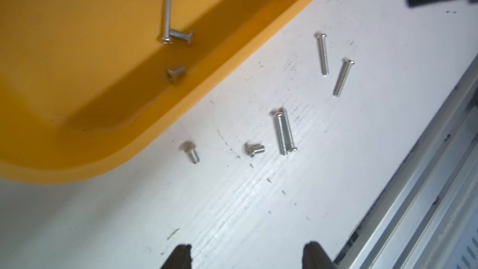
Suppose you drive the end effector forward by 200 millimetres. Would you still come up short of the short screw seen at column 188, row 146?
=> No.
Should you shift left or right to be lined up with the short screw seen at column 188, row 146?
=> left
